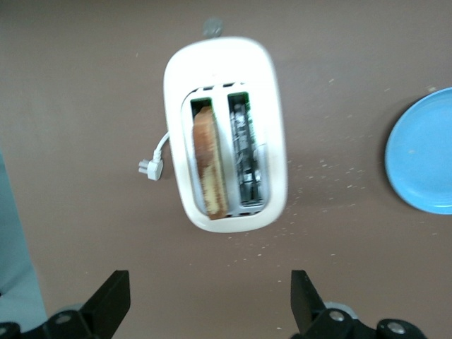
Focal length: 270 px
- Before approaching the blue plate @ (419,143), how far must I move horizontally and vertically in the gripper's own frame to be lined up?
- 0.316 m right; 0.085 m up
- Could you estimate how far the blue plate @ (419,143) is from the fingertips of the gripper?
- Approx. 0.429 m
